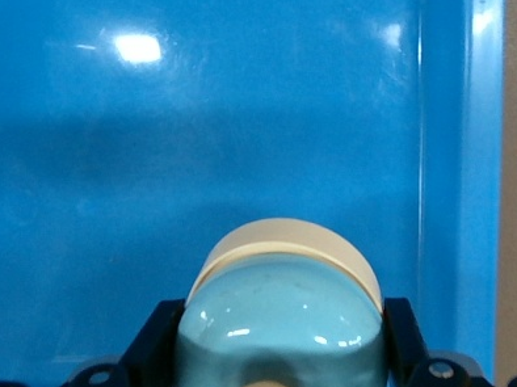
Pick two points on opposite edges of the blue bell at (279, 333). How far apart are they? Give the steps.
Actual size: about 5.3 cm
Edges: (177, 333), (383, 333)
Size in the image = 383 - 177 = 206 px
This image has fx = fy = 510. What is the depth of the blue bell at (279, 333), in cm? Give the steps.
Distance from the camera = focal length * actual size / size in the image = 510 * 5.3 / 206 = 13.1 cm
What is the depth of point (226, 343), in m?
0.121
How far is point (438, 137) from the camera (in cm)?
19.0
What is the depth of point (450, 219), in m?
0.184
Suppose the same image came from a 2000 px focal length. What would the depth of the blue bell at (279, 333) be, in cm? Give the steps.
Distance from the camera = focal length * actual size / size in the image = 2000 * 5.3 / 206 = 51.5 cm
